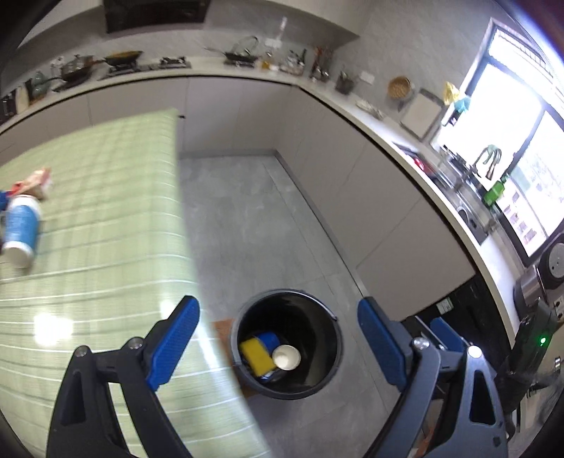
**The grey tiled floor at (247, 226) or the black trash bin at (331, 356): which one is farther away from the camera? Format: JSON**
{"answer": "grey tiled floor"}

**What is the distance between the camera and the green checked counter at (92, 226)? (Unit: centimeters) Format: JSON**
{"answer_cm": 21.4}

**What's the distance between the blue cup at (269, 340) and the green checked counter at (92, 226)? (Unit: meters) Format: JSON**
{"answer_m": 0.499}

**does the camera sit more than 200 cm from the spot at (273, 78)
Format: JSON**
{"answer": false}

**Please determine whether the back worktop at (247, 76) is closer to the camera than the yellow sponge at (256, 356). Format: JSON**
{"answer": false}

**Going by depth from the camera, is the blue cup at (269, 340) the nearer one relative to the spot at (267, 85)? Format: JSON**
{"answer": true}

